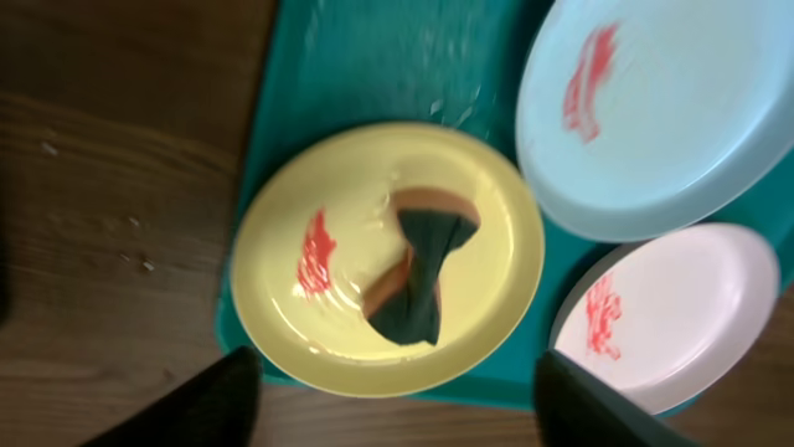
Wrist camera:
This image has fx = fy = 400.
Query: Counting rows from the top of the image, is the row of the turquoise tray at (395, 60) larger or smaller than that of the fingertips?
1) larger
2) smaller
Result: 2
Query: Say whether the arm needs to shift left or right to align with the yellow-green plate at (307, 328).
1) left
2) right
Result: 1
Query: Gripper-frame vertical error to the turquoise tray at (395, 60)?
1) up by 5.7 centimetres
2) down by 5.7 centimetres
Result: 1
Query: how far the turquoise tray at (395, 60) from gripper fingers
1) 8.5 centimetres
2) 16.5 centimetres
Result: 2
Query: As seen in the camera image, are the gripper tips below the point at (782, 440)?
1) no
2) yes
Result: 1
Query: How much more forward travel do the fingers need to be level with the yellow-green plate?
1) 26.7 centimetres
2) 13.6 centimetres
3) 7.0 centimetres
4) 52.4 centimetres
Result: 2
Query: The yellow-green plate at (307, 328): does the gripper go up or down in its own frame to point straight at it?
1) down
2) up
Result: 1
